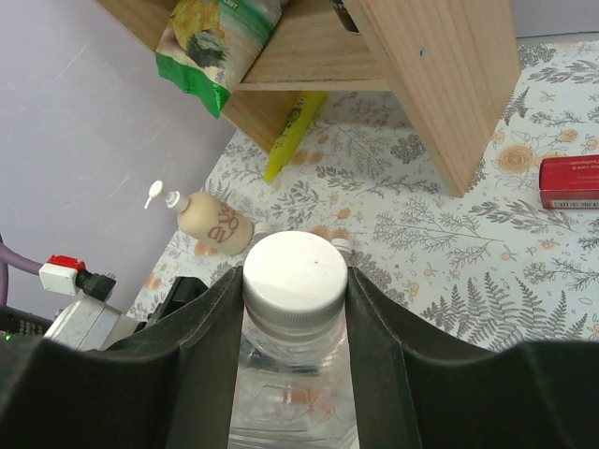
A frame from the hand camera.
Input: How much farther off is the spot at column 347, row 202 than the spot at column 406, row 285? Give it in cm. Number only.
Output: 11
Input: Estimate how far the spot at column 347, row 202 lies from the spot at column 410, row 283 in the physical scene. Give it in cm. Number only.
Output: 17
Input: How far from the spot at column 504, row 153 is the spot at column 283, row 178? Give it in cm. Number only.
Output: 37
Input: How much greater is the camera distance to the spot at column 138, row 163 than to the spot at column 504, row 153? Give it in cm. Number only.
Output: 30
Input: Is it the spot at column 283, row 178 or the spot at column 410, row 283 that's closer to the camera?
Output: spot at column 410, row 283
